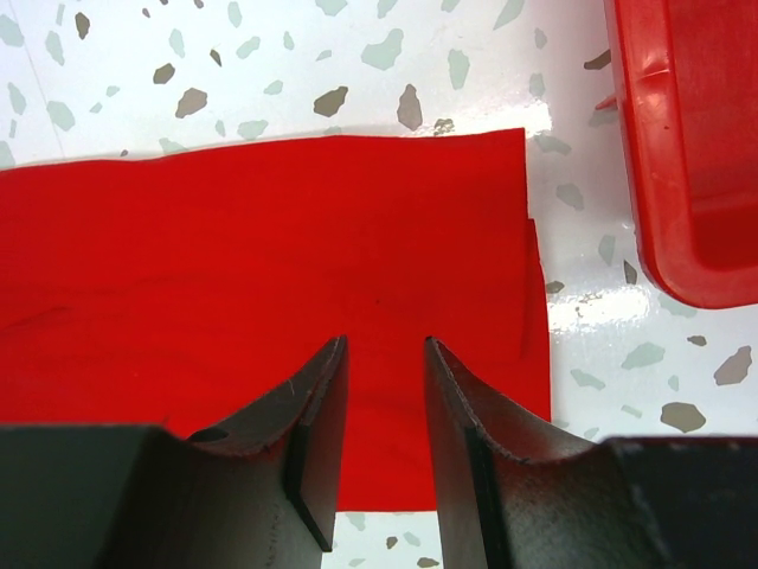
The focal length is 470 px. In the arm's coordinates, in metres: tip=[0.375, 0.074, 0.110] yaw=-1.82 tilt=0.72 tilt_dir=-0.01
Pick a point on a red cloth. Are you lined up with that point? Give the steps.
Red cloth: pixel (172, 285)
Where the gripper would land if it went straight down: (422, 294)
Offset right in the picture ≈ -0.143 m
Offset up in the picture ≈ 0.000 m
Picture right, in the arm's axes = (cos(yaw), sin(yaw)) = (cos(-1.82), sin(-1.82)) = (-0.247, -0.969)
Picture up, in the arm's axes = (-sin(yaw), cos(yaw)) = (0.969, -0.247)
Move = offset right × picture right + offset up × picture up = -0.143 × (-0.247, -0.969) + 0.000 × (0.969, -0.247) = (0.035, 0.139) m
Target = tip + move = (0.375, 0.074) + (0.035, 0.139) = (0.410, 0.213) m
Distance to move = √(0.035² + 0.139²) = 0.143 m
Lined up (within 0.02 m)? 0.143 ≥ 0.02, so no
